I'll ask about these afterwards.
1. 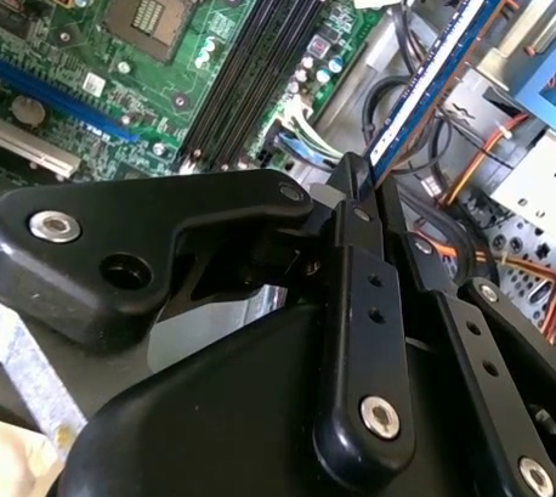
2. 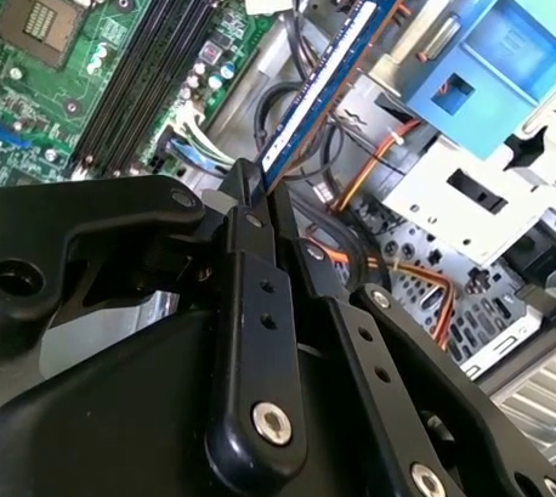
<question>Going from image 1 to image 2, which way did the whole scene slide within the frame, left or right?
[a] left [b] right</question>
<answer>[a]</answer>
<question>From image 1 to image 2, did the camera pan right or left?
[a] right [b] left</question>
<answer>[a]</answer>
